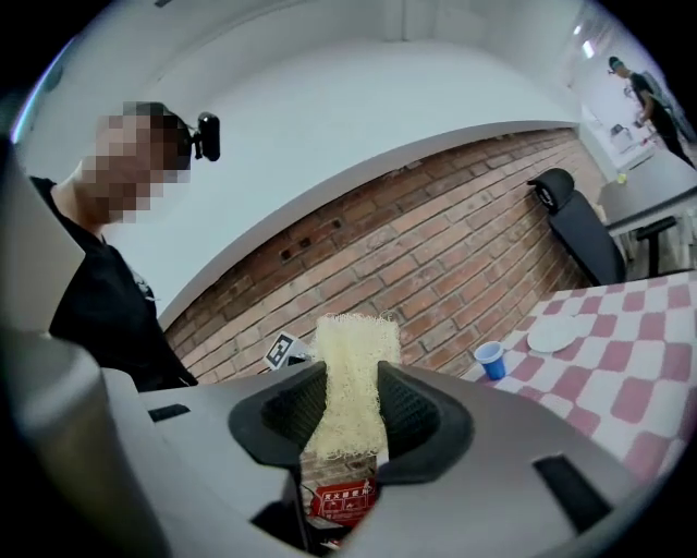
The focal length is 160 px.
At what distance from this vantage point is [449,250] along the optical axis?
0.484 meters

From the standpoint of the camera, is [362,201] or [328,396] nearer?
[328,396]

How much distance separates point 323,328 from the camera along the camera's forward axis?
12.0 centimetres

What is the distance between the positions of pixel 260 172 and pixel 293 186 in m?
0.140

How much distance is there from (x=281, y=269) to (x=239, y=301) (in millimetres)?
206

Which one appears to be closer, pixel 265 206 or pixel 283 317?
pixel 265 206

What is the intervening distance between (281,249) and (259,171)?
261 mm

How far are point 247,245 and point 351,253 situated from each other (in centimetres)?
32.7

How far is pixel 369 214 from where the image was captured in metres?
0.523

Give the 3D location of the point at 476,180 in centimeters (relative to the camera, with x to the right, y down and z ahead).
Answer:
(49.6, -40.5, 50.6)

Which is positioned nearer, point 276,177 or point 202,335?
point 276,177

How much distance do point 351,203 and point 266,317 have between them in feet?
1.587

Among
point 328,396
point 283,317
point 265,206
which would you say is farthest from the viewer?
point 283,317

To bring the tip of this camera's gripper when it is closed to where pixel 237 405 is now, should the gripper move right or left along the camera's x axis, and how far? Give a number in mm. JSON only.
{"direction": "left", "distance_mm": 37}

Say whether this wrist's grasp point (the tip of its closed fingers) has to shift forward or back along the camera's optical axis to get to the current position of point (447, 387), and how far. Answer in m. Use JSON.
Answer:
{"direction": "back", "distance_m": 0.042}

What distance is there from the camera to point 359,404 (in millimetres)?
101

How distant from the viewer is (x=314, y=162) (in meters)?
0.404

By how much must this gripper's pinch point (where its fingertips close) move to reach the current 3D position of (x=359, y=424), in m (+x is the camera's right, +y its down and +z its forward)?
(0.012, 0.050, -0.010)

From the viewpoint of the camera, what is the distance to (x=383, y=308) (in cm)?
47.9

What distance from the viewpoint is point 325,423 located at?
0.096 meters

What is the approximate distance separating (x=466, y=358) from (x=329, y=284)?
495 millimetres

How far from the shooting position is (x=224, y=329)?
520mm

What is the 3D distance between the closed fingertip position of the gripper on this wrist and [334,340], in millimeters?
14

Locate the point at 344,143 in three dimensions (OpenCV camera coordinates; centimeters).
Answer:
(-2.3, -41.0, 40.6)

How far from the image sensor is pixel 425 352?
1.475ft

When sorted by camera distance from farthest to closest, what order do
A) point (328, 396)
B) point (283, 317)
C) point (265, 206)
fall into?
point (283, 317) > point (265, 206) > point (328, 396)

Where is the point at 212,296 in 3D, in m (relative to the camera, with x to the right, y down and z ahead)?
(-0.557, 0.063, 0.542)
